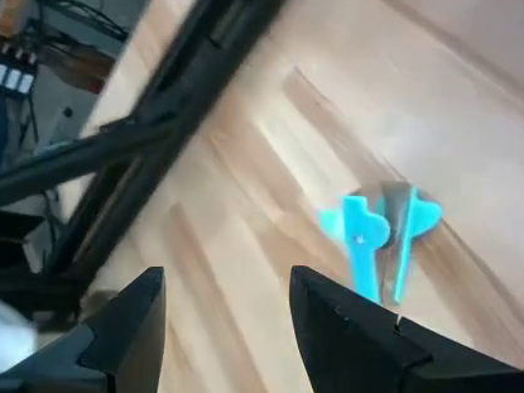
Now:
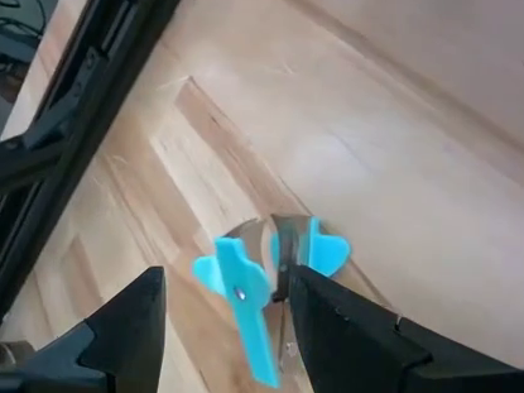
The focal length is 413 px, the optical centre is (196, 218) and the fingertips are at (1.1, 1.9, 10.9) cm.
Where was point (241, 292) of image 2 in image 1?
[360, 238]
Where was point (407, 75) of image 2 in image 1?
[498, 75]
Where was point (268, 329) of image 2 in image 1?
[376, 266]
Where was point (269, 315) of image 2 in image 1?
[378, 256]
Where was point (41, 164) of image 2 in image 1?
[147, 141]
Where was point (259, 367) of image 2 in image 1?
[366, 295]
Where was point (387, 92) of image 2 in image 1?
[480, 88]
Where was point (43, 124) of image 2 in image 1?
[161, 104]
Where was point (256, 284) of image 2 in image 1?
[376, 232]
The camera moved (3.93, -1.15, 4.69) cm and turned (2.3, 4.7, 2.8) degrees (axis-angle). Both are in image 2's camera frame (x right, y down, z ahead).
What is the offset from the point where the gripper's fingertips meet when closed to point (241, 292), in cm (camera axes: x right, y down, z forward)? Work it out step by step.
Same point in image 1: (360, 238)
Lens distortion: small
With the camera's turn undone = (360, 238) rotated by (-2.3, -4.7, -2.8) degrees = (323, 247)
Shift in x = 323 − 241 = 82 px
Pixels from centre = 323 − 196 = 127 px
Depth = (focal length × move right − pixels from centre × move ahead) / shift = (413 × 3.93 − 127 × 4.69) / 82 = (1623.09 − 595.63) / 82 = 1027.46 / 82 = 12.5 cm
Right of the camera = (x − centre x) × depth / focal length = (241 − 196) × 12.5 / 413 = 1.4 cm
Down from the camera = (y − centre y) × depth / focal length = (292 − 218) × 12.5 / 413 = 2.2 cm
Offset = (right, down, depth) − fingertips = (1.4, 2.2, 12.5) − (1.1, 1.9, 10.9) = (0.3, 0.3, 1.6) cm
Between the fingers? maybe
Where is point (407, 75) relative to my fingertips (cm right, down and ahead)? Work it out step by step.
Same point in image 1: (498, 75)
Lens distortion: small, but the shift is too small to rely on once the turn is undone
Depth ≈ 13.2 cm
Right of the camera = (x − centre x) × depth / focal length = (407 − 196) × 13.2 / 413 = 6.7 cm
Down from the camera = (y − centre y) × depth / focal length = (75 − 218) × 13.2 / 413 = -4.6 cm
Offset = (right, down, depth) − fingertips = (6.7, -4.6, 13.2) − (1.1, 1.9, 10.9) = (5.6, -6.5, 2.3) cm
Between the fingers? no
